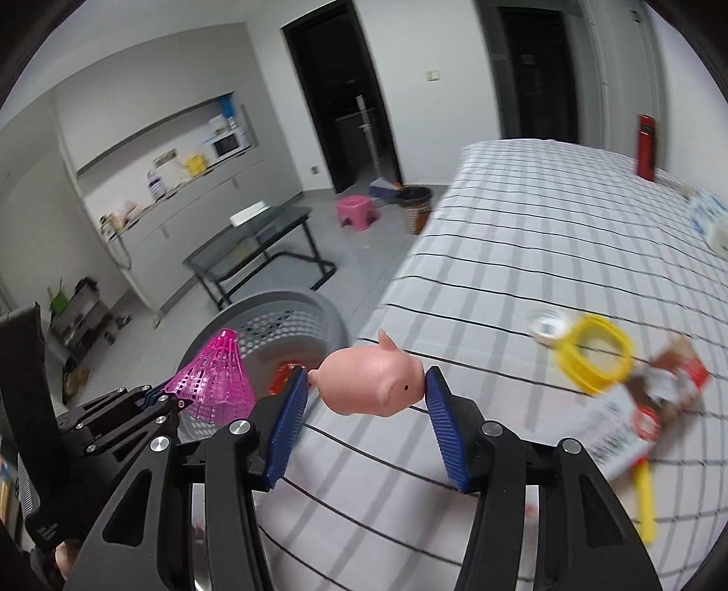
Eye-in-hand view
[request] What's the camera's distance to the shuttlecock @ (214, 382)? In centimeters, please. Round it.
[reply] About 15 centimeters
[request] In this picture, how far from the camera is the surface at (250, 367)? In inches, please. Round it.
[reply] About 18 inches
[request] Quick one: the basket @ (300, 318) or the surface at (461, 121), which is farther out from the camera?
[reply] The surface at (461, 121)
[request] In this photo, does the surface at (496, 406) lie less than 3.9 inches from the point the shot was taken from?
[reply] No
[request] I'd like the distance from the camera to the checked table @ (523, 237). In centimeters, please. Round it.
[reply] About 31 centimeters
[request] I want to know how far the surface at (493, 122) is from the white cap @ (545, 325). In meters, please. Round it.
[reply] About 2.12 meters
